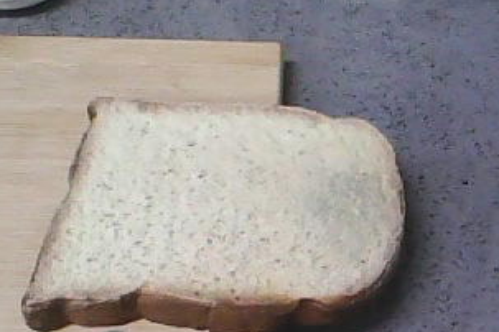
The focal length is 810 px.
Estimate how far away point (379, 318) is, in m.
0.325
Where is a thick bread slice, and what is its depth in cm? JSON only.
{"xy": [218, 217], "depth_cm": 31.7}
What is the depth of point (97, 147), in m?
0.340
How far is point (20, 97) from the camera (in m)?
0.384
